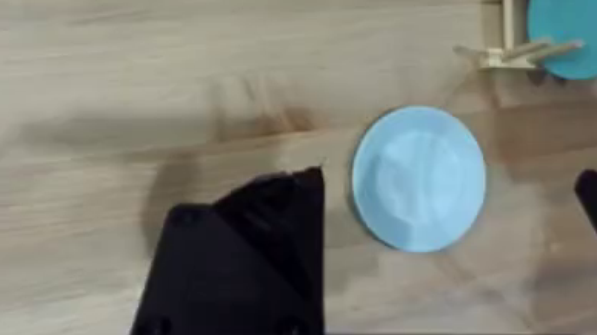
estimated 3D distance, point (413, 6) to point (28, 205): 31.9 cm
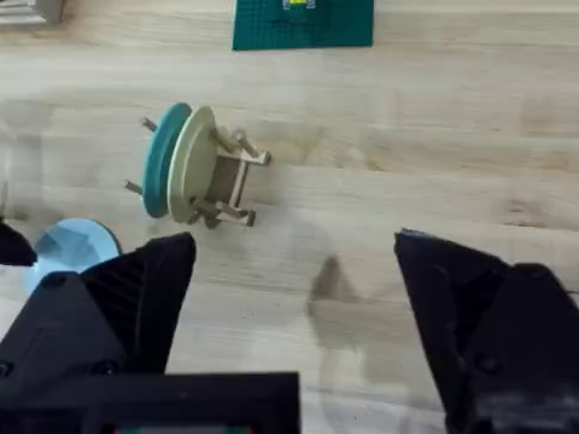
estimated 3D distance, point (175, 168) to point (315, 87): 19.8 cm
